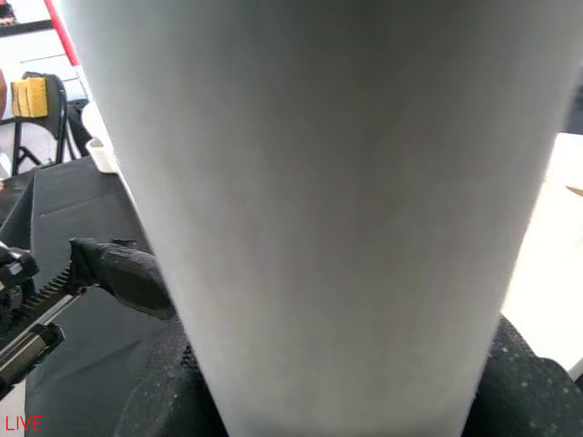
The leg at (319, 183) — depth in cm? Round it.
About 4 centimetres

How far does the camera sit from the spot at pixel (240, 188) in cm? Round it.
About 4 centimetres

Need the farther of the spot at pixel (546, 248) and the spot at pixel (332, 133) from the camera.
The spot at pixel (546, 248)

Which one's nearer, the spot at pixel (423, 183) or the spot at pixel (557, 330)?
The spot at pixel (423, 183)

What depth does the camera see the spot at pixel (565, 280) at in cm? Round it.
About 23 centimetres

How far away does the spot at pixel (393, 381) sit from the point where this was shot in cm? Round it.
About 5 centimetres

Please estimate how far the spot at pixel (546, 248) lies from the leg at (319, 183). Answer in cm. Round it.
About 27 centimetres

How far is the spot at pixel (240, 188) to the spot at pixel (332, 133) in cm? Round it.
About 1 centimetre

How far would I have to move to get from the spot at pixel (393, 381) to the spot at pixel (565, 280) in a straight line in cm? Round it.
About 24 centimetres

